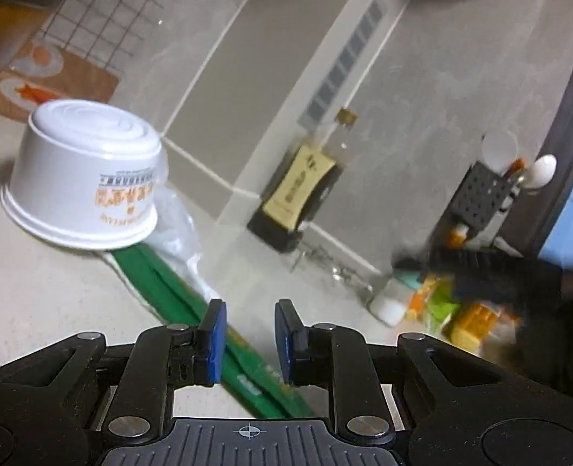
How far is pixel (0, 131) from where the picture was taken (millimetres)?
377 mm
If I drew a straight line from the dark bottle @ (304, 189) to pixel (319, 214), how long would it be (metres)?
0.13 m
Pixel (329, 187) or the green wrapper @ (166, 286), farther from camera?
pixel (329, 187)
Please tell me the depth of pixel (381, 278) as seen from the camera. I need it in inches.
28 in
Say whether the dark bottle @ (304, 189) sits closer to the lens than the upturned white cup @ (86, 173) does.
no
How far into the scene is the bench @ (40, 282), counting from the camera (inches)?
9 in
